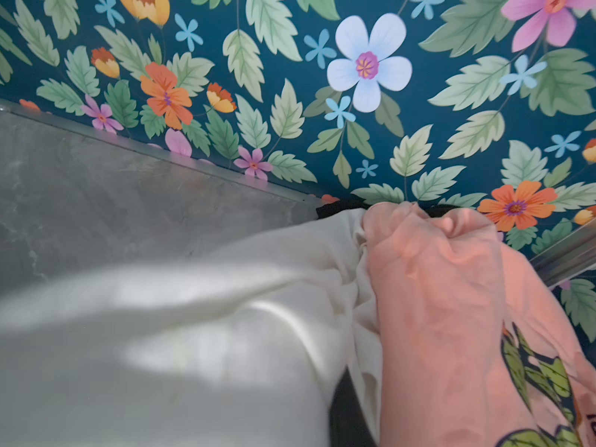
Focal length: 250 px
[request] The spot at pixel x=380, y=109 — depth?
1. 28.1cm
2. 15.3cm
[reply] 1.
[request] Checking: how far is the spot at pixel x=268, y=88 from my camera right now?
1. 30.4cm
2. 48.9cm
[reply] 1.
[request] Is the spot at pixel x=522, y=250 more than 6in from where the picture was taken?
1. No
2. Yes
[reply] 2.
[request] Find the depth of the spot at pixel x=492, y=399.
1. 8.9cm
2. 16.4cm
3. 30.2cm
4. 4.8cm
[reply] 2.
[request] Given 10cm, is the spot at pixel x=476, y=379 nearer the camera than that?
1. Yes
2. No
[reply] 2.
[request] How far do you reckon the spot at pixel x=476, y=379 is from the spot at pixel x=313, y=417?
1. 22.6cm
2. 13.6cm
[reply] 2.
